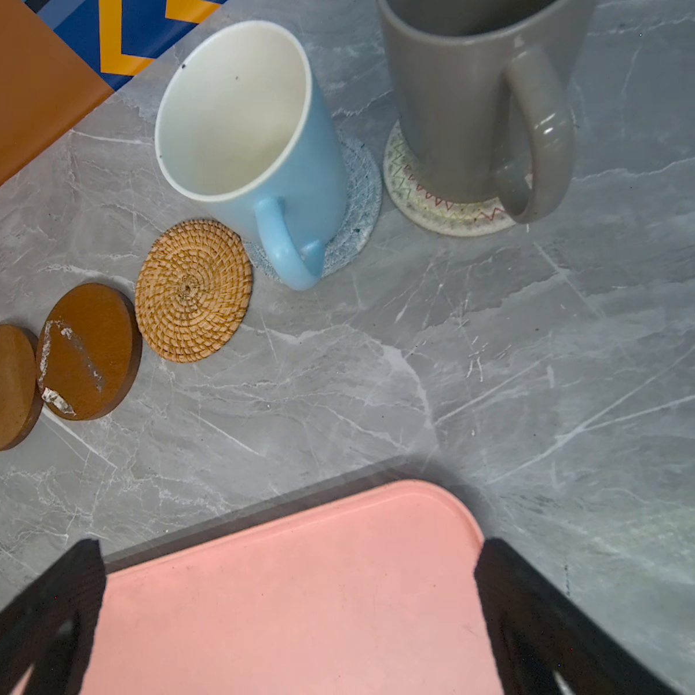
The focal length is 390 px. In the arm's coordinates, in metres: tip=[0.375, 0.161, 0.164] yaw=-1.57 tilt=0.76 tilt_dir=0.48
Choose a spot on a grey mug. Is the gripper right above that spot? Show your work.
Grey mug: pixel (480, 59)
Going straight down, the gripper lands at: (393, 474)
Error right in the picture ~ 0.055 m
Error up in the picture ~ 0.146 m
Picture right, in the arm's axes = (cos(yaw), sin(yaw)) = (cos(-1.57), sin(-1.57)) = (0.001, -1.000)
Picture up, in the arm's axes = (-sin(yaw), cos(yaw)) = (1.000, 0.001)
Move = error right * picture right + error up * picture up = 0.055 * (0.001, -1.000) + 0.146 * (1.000, 0.001) = (0.146, -0.055) m
New position = tip + move = (0.375, 0.161) + (0.146, -0.055) = (0.521, 0.106) m
Length of the move = sqrt(0.146**2 + (-0.055)**2) = 0.156 m
Lined up (within 0.02 m)? 0.156 >= 0.02, so no
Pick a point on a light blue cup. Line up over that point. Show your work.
Light blue cup: pixel (245, 131)
Going straight down, the gripper lands at: (393, 474)
Error right in the picture ~ -0.063 m
Error up in the picture ~ 0.183 m
Picture right, in the arm's axes = (cos(yaw), sin(yaw)) = (cos(-1.57), sin(-1.57)) = (0.001, -1.000)
Picture up, in the arm's axes = (-sin(yaw), cos(yaw)) = (1.000, 0.001)
Move = error right * picture right + error up * picture up = -0.063 * (0.001, -1.000) + 0.183 * (1.000, 0.001) = (0.183, 0.063) m
New position = tip + move = (0.375, 0.161) + (0.183, 0.063) = (0.558, 0.224) m
Length of the move = sqrt(0.183**2 + 0.063**2) = 0.194 m
Already lined up (within 0.02 m)? 0.194 >= 0.02, so no
